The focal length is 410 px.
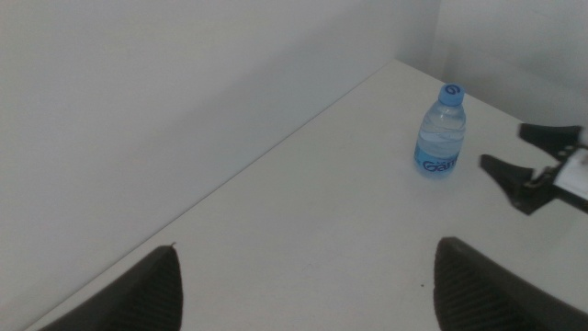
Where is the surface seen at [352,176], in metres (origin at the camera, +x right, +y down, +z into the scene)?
(0.089, 0.015, 0.685)

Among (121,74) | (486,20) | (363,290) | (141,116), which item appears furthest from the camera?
(486,20)

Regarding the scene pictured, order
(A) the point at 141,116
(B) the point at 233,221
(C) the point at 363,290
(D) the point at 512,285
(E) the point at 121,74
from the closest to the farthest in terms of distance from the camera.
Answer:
(D) the point at 512,285 → (E) the point at 121,74 → (A) the point at 141,116 → (C) the point at 363,290 → (B) the point at 233,221

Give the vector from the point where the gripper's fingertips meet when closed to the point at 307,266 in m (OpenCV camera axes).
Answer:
(0.009, 0.112, 0.475)

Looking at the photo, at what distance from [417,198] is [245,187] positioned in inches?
10.93

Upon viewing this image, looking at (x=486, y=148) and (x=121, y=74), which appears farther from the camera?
(x=486, y=148)

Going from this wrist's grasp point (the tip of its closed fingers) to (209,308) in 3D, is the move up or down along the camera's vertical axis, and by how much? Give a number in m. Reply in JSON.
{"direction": "down", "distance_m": 0.164}

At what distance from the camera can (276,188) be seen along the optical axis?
68.5cm

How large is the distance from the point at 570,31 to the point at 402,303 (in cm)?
56.0

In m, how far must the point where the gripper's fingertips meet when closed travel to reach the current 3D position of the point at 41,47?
0.40

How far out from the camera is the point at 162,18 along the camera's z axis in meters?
0.46

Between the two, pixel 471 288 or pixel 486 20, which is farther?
pixel 486 20

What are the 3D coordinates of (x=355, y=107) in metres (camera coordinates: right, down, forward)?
(0.107, -0.115, 0.788)

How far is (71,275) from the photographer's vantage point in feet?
1.91

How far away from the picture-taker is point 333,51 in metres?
0.71

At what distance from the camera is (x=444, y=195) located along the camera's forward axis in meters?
0.64

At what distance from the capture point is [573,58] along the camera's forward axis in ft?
2.44

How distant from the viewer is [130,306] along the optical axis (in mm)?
86

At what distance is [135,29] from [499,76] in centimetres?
74.2

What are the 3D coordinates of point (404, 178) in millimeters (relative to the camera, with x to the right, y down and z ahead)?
(171, 18, 671)

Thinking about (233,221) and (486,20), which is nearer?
(233,221)

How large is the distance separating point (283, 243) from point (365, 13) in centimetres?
41.3

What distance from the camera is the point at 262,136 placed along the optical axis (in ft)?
2.31

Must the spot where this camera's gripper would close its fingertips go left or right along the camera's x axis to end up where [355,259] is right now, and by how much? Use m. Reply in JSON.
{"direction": "right", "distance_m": 0.077}

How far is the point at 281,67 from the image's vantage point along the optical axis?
2.112 ft

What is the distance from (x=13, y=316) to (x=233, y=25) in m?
0.48

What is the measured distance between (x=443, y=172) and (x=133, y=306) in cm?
60.6
